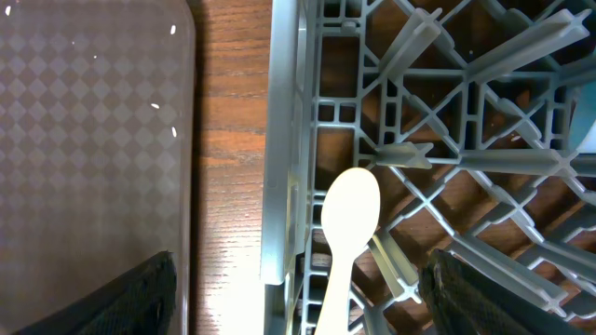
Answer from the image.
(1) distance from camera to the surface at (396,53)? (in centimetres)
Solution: 15.3 centimetres
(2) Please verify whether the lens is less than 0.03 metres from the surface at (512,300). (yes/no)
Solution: No
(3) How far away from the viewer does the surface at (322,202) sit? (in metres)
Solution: 0.196 metres
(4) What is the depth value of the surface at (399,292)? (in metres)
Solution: 0.120 metres
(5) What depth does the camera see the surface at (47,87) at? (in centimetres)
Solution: 23.1 centimetres
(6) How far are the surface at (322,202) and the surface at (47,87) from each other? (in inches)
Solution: 9.0 inches
